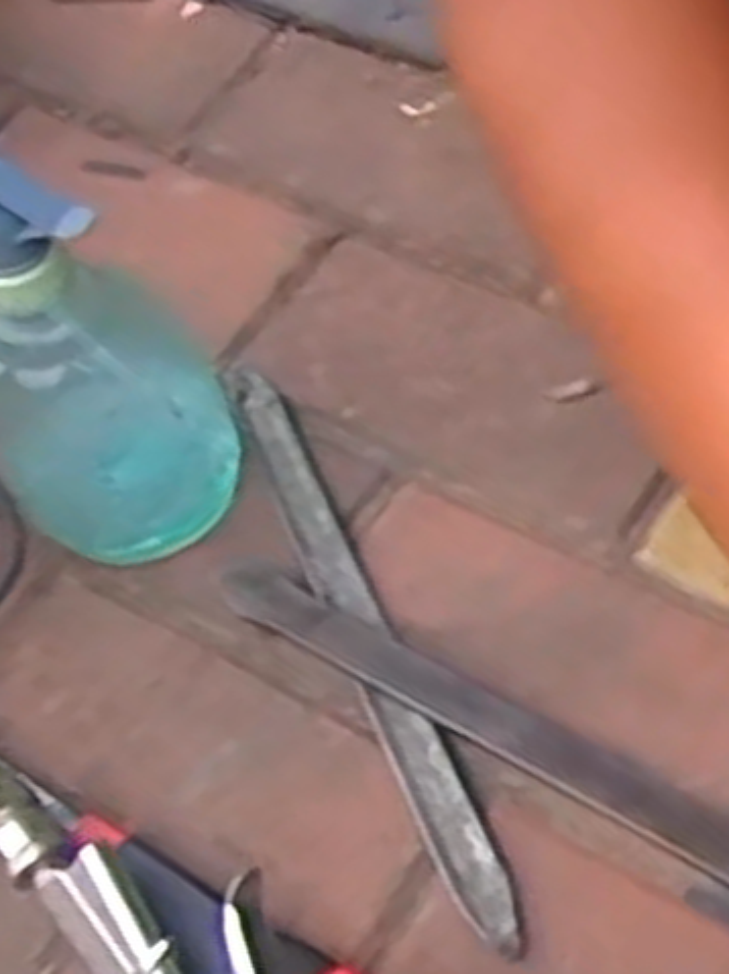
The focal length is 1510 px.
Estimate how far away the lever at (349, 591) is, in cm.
56.3
